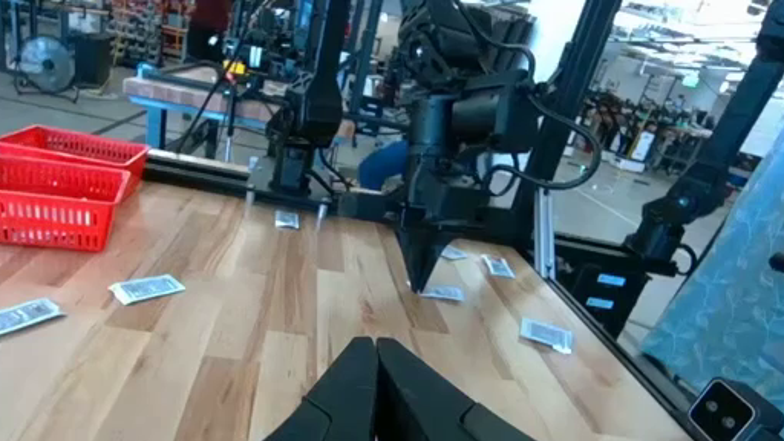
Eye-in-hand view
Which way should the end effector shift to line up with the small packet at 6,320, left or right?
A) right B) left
B)

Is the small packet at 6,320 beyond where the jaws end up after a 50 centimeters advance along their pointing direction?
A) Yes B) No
B)

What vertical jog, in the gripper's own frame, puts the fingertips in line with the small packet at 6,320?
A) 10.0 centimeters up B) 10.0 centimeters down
B)

